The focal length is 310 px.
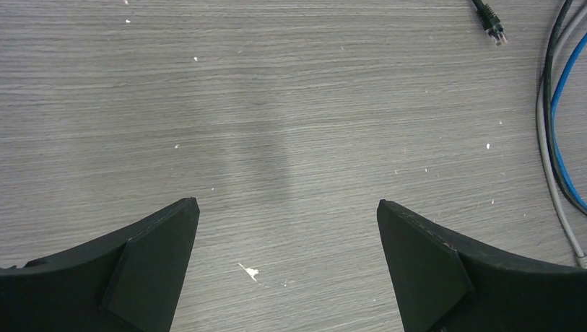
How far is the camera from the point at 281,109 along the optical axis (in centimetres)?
27.4

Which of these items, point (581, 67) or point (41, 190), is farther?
point (581, 67)

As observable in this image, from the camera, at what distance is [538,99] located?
1.129ft

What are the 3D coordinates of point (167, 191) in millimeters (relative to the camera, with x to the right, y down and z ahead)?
(-103, 21, 255)

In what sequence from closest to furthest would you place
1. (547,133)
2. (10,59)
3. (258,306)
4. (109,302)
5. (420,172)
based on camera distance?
(109,302) → (10,59) → (258,306) → (420,172) → (547,133)

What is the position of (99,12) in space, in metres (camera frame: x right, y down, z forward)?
(-0.147, -0.116, 0.233)

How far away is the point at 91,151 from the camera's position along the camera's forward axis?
0.784 feet

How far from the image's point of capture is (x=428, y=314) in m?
0.095

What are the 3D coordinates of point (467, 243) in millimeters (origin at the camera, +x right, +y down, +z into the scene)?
(50, 22, 89)

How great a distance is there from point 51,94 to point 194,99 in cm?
10.2

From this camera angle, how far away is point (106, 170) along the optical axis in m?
0.243

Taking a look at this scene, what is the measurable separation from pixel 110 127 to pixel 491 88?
0.367m

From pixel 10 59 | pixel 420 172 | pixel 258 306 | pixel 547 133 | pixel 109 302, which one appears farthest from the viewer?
pixel 547 133

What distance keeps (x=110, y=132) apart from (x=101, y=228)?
0.251ft

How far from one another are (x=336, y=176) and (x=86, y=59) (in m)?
0.224

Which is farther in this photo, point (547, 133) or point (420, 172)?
point (547, 133)

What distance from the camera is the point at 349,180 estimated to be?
0.969 ft

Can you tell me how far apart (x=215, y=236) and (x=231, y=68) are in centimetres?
14.3

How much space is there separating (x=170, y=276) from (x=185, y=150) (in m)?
0.156

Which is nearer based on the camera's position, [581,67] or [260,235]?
[260,235]

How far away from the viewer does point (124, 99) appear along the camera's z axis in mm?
242

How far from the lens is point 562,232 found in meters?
0.371

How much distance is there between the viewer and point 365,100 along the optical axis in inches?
11.54
